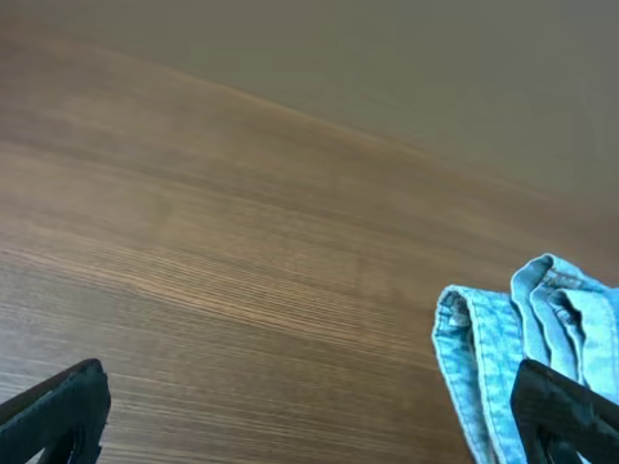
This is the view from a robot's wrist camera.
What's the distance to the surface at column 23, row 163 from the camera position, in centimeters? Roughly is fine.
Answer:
33 centimeters
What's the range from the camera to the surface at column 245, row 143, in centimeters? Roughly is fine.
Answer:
46 centimeters
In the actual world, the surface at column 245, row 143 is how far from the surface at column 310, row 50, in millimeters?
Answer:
164 millimeters
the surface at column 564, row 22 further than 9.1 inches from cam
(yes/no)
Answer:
yes
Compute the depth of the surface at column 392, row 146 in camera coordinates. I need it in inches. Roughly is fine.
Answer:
23 inches
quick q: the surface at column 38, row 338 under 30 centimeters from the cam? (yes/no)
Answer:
yes
